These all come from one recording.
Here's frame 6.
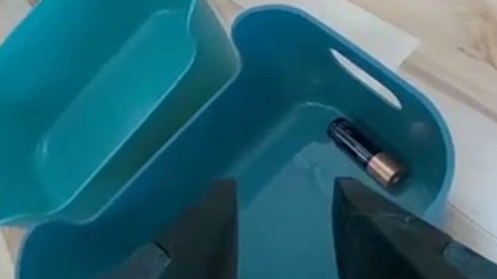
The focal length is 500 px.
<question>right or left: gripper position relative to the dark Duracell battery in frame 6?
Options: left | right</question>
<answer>left</answer>
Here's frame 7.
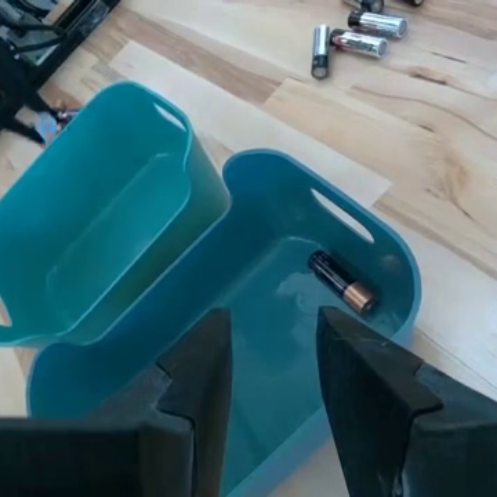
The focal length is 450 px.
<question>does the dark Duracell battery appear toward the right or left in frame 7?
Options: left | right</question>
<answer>right</answer>
